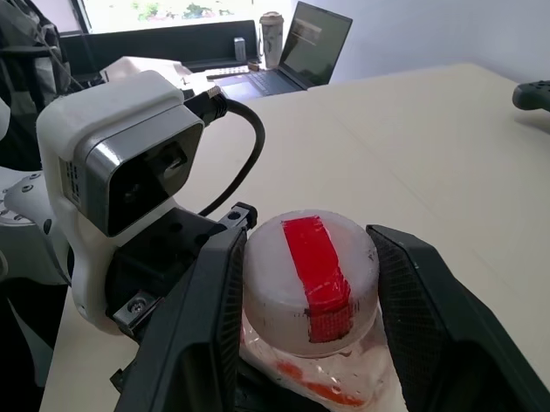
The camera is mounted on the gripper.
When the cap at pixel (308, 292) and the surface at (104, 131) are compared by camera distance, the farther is the surface at (104, 131).
